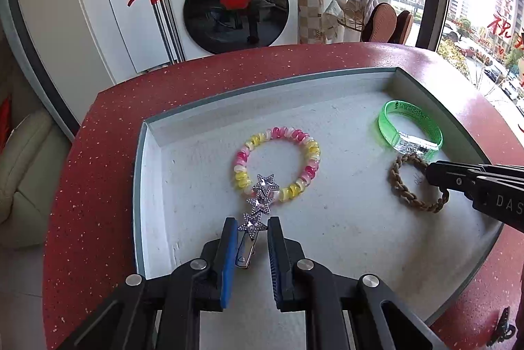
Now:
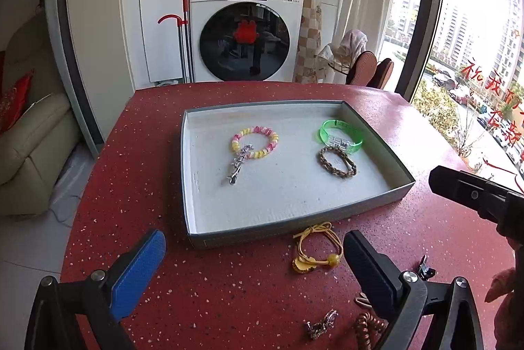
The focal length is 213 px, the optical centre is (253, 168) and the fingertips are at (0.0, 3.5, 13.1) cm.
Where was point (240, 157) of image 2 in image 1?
[255, 209]
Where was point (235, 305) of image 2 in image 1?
out of view
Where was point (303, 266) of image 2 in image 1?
out of view
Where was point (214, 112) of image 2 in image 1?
[196, 113]
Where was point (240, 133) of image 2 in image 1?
[247, 147]
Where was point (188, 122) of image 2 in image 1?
[155, 137]
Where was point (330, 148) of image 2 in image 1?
[406, 158]
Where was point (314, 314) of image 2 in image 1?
out of view
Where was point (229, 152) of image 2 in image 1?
[234, 192]
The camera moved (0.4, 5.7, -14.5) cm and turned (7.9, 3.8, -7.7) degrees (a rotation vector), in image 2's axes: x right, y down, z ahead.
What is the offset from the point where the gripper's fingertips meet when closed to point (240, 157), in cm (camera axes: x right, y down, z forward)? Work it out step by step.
In image 1: (255, 209)
Lens distortion: small
Corrected for the turn = (255, 209) rotated by (-7.9, -3.8, 7.7) degrees = (233, 239)
Parallax in y = 239 − 157 = 82 px
Pixels from centre = 239 − 168 = 71 px
Depth = (focal length × move down − pixels from centre × move ahead) ÷ parallax = (213 × 5.7 − 71 × (-14.5)) ÷ 82 = (1214.1 − (-1029.5)) ÷ 82 = 2243.6 ÷ 82 = 27.4 cm
Right of the camera = (x − centre x) × depth ÷ focal length = (240 − 253) × 27.4 ÷ 213 = -1.7 cm
Down from the camera = (y − centre y) × depth ÷ focal length = (157 − 168) × 27.4 ÷ 213 = -1.4 cm
From the fingertips = (right, down, depth) − fingertips = (-1.7, -1.4, 27.4) − (0.0, 3.5, 13.1) = (-1.7, -4.9, 14.3) cm
If I closed now, would that point be between the fingertips? no
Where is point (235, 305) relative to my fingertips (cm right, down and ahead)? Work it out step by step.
In image 1: out of view, so can't triangulate
Estimated depth ≈ 16.3 cm
Right of the camera ≈ -1.6 cm
Down from the camera ≈ 12.3 cm
From the fingertips = (right, down, depth) − fingertips = (-1.6, 12.3, 16.3) − (0.0, 3.5, 13.1) = (-1.6, 8.8, 3.2) cm
If I closed now, would that point be between the fingertips? no
